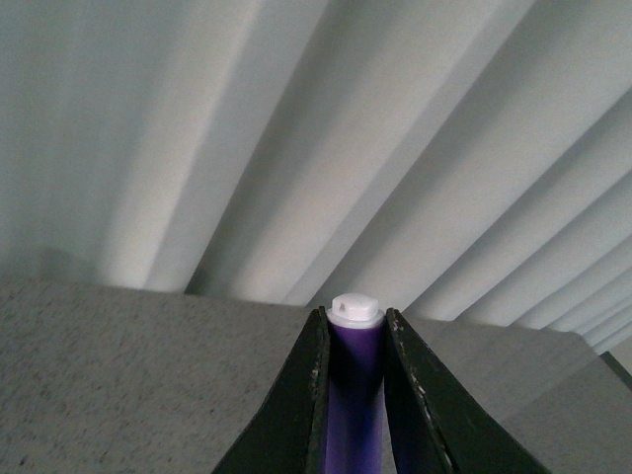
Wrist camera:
Quick one: depth of point (x=145, y=135), in centimetres? Reply in plain English. Point (x=145, y=135) sits 30.8 cm from the camera.
At what distance from the camera does point (x=82, y=207) appear, in centimetres? Reply in plain English. The depth of point (x=82, y=207) is 35.7 cm.
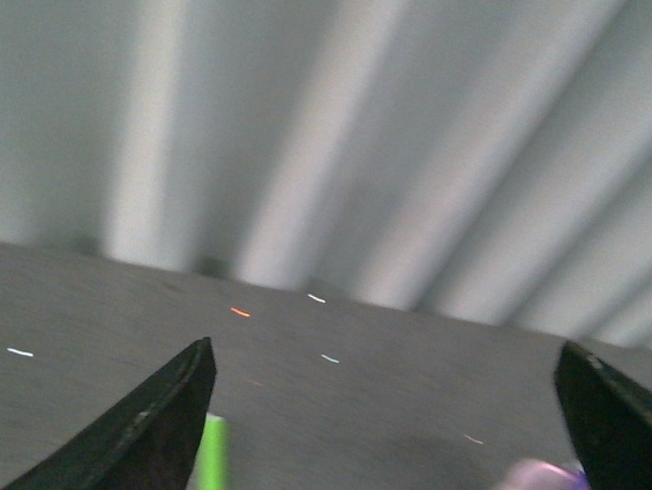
Quick one: depth of point (x=527, y=156), in centimetres? Reply in plain English. Point (x=527, y=156) sits 53.6 cm from the camera.
At what distance from the camera does point (x=529, y=173) appear, in centimetres? Reply in plain English. The depth of point (x=529, y=173) is 54.3 cm.
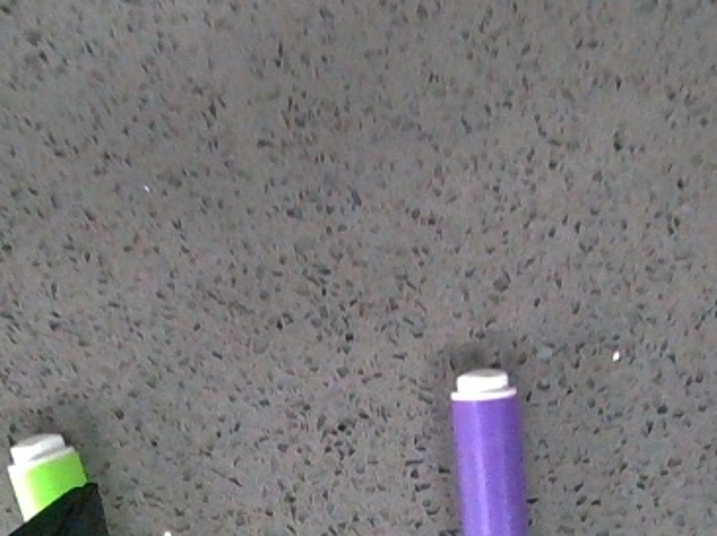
Quick one: depth of point (x=207, y=213), in centimetres? Reply in plain English. Point (x=207, y=213) sits 18.7 cm from the camera.
At what distance from the camera does point (x=266, y=144) appear, in centimetres? Reply in plain English. The depth of point (x=266, y=144) is 18.9 cm.
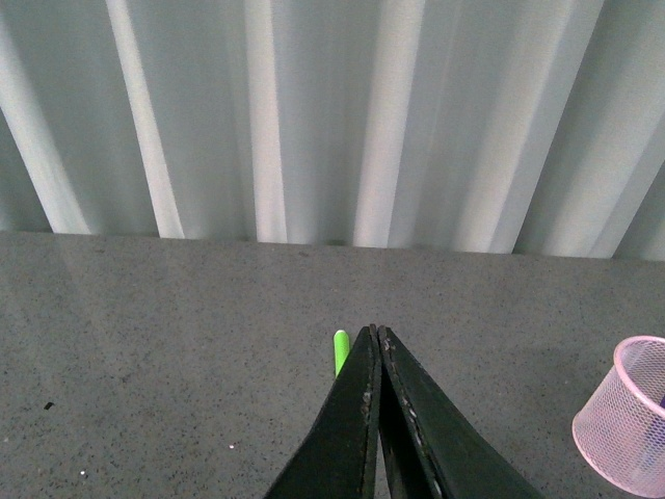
Quick one: depth of point (x=529, y=393), in centimetres? Reply in plain English. Point (x=529, y=393) sits 41.4 cm from the camera.
At what distance from the camera does point (x=207, y=56) appear, in centimetres? Reply in plain English. The depth of point (x=207, y=56) is 49.8 cm.
